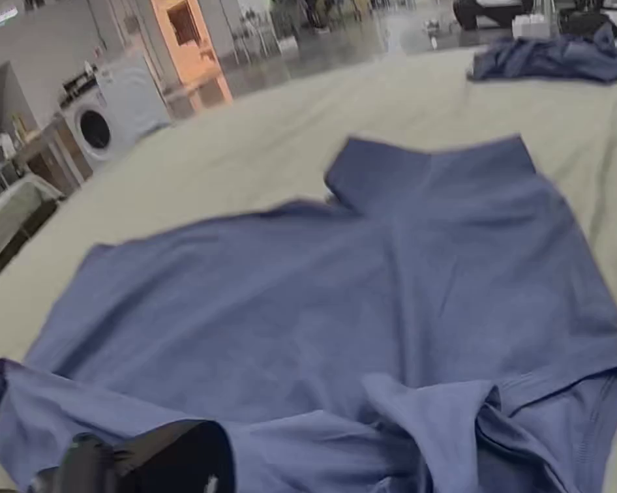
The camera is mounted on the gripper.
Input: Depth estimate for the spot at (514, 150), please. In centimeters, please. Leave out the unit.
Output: 31.3
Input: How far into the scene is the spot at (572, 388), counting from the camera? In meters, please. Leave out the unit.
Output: 0.149
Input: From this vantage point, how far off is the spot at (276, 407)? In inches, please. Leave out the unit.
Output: 8.8
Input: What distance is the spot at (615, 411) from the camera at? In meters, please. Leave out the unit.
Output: 0.130
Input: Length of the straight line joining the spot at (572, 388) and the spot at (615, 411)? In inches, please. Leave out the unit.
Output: 1.1
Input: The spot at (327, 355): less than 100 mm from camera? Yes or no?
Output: no
